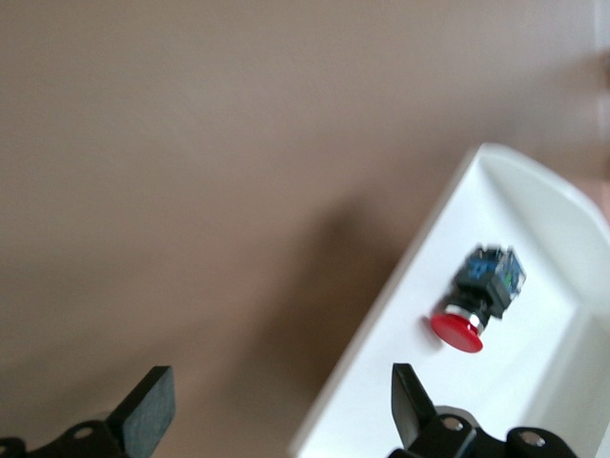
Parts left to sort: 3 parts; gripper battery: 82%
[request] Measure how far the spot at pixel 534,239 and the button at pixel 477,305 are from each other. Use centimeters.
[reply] 11 centimeters.
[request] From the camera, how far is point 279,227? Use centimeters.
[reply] 37 centimeters.
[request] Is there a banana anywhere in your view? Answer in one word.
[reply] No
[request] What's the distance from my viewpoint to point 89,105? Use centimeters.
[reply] 28 centimeters.
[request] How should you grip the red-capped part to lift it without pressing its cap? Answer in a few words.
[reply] Grip the sides of its body.
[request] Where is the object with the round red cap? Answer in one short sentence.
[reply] It is inside the white container.
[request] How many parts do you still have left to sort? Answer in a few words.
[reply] 3 parts
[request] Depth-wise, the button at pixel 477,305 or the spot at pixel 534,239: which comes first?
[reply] The button.
